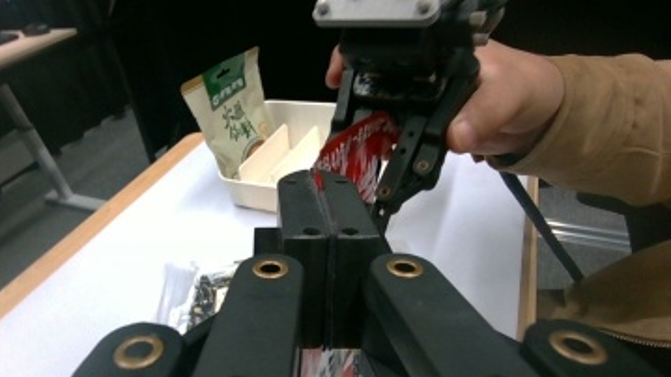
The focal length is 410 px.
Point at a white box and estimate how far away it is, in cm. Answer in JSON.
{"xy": [286, 153], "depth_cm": 59.4}
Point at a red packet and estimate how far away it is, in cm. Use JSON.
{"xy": [354, 153], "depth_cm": 18.8}
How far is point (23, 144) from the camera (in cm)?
178.7
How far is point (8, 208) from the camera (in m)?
2.039
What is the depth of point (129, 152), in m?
2.358
